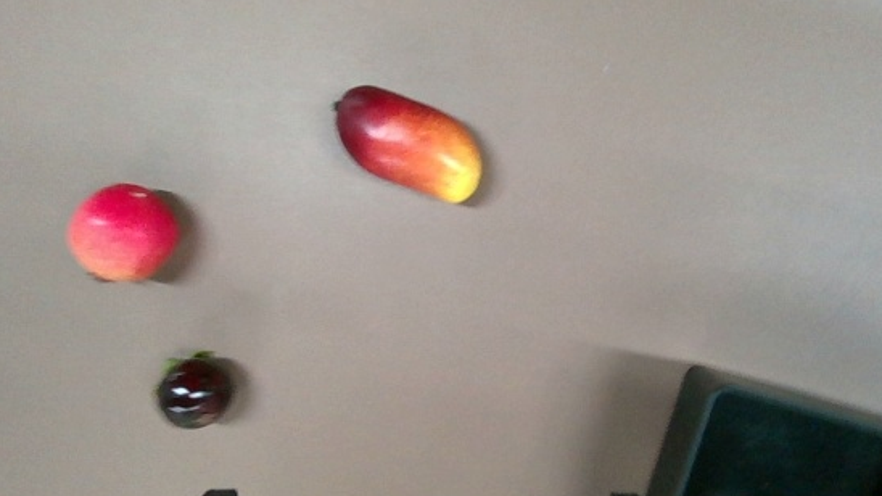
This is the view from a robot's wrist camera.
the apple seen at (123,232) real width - 3 inches.
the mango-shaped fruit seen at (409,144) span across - 2 inches.
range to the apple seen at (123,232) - 19 inches.
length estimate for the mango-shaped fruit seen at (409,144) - 4 inches.
